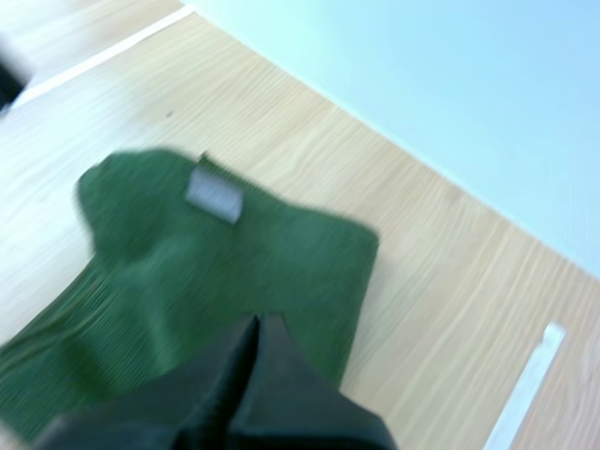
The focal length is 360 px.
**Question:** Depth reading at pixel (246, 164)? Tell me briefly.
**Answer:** The estimated depth of pixel (246, 164) from the camera is 29 cm.

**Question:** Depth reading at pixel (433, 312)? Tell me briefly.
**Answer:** The estimated depth of pixel (433, 312) from the camera is 24 cm.

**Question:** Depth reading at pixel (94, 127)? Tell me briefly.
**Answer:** The estimated depth of pixel (94, 127) from the camera is 29 cm.

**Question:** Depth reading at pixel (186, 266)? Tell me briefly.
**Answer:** The estimated depth of pixel (186, 266) from the camera is 23 cm.

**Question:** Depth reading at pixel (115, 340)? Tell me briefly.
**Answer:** The estimated depth of pixel (115, 340) from the camera is 21 cm.

